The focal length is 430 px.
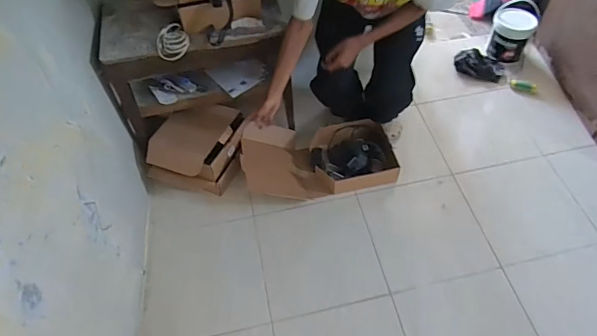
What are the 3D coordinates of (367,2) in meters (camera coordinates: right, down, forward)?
(0.201, -0.481, 1.241)

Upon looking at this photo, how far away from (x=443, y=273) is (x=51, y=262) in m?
1.08

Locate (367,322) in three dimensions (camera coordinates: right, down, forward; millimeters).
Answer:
(211, 470, 1323)

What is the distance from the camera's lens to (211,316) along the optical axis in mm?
1339

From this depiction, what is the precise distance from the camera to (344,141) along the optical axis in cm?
162.9

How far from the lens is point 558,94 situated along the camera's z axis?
6.073 ft

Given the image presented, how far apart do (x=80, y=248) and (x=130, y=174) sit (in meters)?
0.45

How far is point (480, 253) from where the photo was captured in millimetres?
1395

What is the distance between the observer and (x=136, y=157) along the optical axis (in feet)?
5.02

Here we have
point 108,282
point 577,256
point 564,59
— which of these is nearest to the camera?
point 108,282

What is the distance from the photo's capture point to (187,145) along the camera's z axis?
5.074 ft

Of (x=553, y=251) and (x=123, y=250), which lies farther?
(x=553, y=251)

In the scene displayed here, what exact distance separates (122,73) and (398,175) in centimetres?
99.0

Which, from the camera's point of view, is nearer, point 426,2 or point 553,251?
point 426,2

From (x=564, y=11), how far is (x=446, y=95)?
22.28 inches

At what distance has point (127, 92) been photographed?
141.1 centimetres

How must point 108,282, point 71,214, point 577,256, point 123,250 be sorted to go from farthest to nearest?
point 577,256
point 123,250
point 108,282
point 71,214

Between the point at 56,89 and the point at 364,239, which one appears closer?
the point at 56,89

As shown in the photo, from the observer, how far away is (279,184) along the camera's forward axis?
5.287 ft

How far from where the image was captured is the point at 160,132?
152.9cm

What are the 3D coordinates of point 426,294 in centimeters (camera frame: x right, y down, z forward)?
(40.0, 39.3, 134.0)

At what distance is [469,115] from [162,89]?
1223 millimetres

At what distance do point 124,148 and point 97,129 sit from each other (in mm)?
213
